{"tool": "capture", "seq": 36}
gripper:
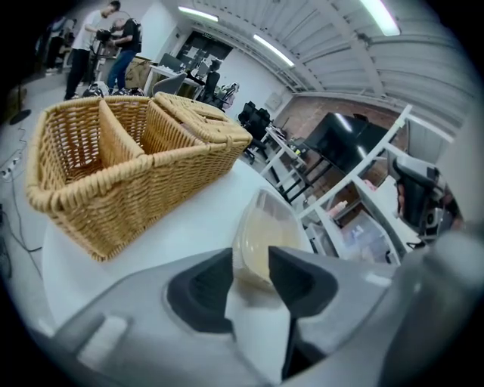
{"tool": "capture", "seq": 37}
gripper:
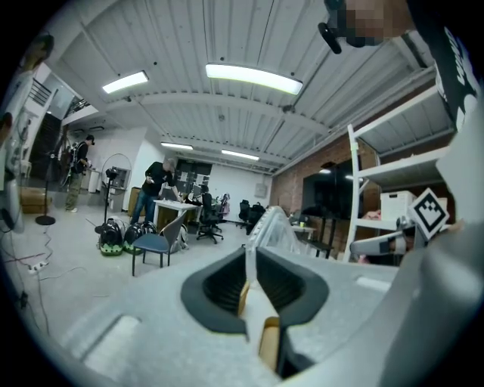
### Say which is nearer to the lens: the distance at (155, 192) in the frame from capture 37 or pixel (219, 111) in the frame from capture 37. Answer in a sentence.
Comparing how far the distance at (155, 192) in the frame from capture 37 and pixel (219, 111) in the frame from capture 37 are from the camera, the nearer is the distance at (155, 192) in the frame from capture 37.

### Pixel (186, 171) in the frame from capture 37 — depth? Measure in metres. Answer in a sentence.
Along the camera's viewing axis, pixel (186, 171) in the frame from capture 37 is 4.46 m out.

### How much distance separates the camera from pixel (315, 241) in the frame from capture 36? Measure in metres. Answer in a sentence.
The camera sees pixel (315, 241) in the frame from capture 36 at a depth of 0.79 m.

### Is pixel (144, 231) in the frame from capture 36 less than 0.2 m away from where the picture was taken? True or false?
true

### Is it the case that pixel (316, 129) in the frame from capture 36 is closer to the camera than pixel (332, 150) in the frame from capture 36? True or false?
false

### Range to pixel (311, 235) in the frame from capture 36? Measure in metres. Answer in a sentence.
Pixel (311, 235) in the frame from capture 36 lies at roughly 0.84 m from the camera.

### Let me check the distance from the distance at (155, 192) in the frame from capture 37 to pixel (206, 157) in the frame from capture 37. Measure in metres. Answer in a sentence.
Measured in 3D, the distance from the distance at (155, 192) in the frame from capture 37 to pixel (206, 157) in the frame from capture 37 is 2.96 m.

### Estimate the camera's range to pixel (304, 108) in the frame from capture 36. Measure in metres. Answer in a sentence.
Judging by eye, pixel (304, 108) in the frame from capture 36 is 2.65 m from the camera.

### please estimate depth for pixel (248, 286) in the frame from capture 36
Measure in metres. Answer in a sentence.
In camera coordinates, pixel (248, 286) in the frame from capture 36 has a depth of 0.12 m.

